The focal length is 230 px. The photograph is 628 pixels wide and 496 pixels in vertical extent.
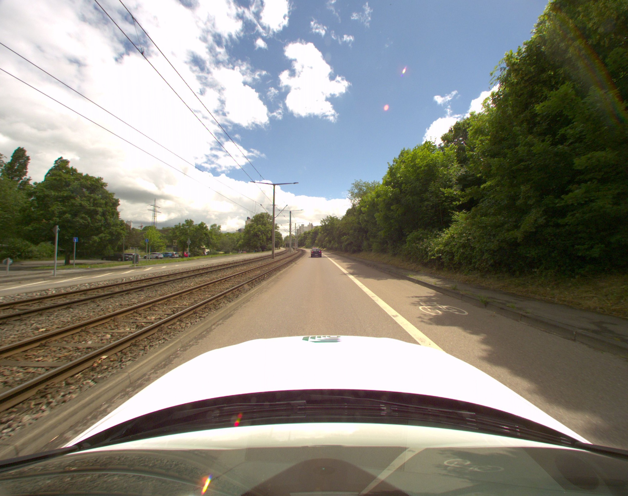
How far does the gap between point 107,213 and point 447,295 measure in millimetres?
36243

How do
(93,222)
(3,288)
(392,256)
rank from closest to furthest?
1. (3,288)
2. (392,256)
3. (93,222)

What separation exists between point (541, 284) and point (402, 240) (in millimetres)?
13592

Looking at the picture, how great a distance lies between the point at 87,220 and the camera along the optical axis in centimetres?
2582

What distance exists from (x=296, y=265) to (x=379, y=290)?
12.7m

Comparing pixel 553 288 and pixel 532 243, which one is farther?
pixel 532 243

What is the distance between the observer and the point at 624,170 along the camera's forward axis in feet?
18.5

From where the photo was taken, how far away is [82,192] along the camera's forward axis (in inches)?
1080

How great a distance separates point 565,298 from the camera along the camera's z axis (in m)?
5.56

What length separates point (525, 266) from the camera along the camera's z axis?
7.25 m

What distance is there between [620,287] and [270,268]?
17.0 m

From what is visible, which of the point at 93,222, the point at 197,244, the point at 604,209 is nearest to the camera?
the point at 604,209

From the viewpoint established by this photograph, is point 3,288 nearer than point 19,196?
Yes

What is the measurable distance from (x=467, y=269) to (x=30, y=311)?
13.6m

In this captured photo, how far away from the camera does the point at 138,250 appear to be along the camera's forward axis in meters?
68.0

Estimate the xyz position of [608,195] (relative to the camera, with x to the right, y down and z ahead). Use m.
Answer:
(6.07, -1.05, 4.91)

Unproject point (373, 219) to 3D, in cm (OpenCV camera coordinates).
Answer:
(628, -302, 2693)

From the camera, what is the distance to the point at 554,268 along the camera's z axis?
21.6 ft

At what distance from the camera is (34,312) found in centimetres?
565

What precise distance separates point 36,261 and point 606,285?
58.3 metres

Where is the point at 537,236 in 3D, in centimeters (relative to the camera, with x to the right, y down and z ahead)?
(614, -28, 660)

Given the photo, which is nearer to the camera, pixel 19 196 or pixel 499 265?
pixel 499 265

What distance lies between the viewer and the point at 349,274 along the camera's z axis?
13.4 meters
